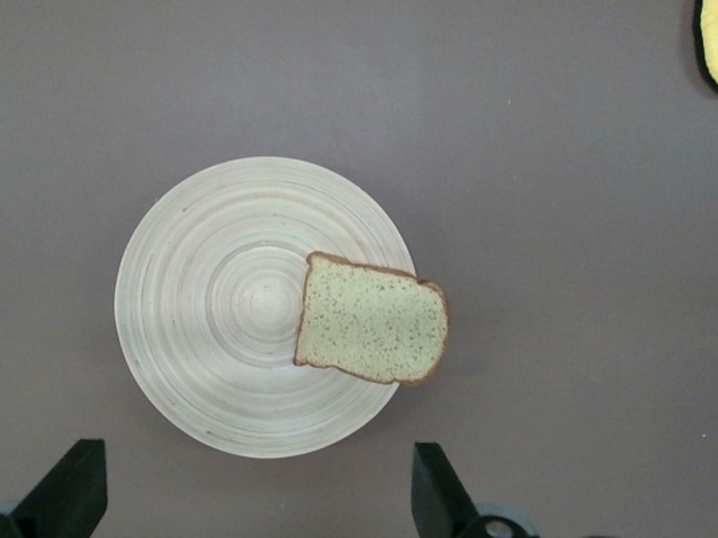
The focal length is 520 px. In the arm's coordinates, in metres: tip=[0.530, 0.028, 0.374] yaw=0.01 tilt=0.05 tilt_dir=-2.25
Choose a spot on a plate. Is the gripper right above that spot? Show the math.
Plate: at (210, 331)
Spot straight below the gripper: (297, 270)
Error right in the picture ≈ -0.092 m
Error up in the picture ≈ -0.062 m
Picture right, in the arm's axes = (cos(yaw), sin(yaw)) = (cos(0.01), sin(0.01)) = (1.000, 0.010)
Picture up, in the arm's axes = (-sin(yaw), cos(yaw)) = (-0.010, 1.000)
Move = error right × picture right + error up × picture up = -0.092 × (1.000, 0.010) + (-0.062) × (-0.010, 1.000) = (-0.091, -0.063) m
Goal = tip + move = (0.530, 0.028) + (-0.091, -0.063) = (0.439, -0.035) m
Distance to move = √((-0.091)² + (-0.063)²) = 0.111 m
Lined up (within 0.02 m)? 0.111 ≥ 0.02, so no
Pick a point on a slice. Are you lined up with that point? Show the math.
Slice: at (373, 321)
Spot straight below the gripper: (297, 270)
Error right in the picture ≈ 0.072 m
Error up in the picture ≈ -0.045 m
Picture right, in the arm's axes = (cos(yaw), sin(yaw)) = (cos(0.01), sin(0.01)) = (1.000, 0.010)
Picture up, in the arm's axes = (-sin(yaw), cos(yaw)) = (-0.010, 1.000)
Move = error right × picture right + error up × picture up = 0.072 × (1.000, 0.010) + (-0.045) × (-0.010, 1.000) = (0.072, -0.044) m
Goal = tip + move = (0.530, 0.028) + (0.072, -0.044) = (0.602, -0.016) m
Distance to move = √(0.072² + (-0.044)²) = 0.084 m
Lined up (within 0.02 m)? 0.084 ≥ 0.02, so no
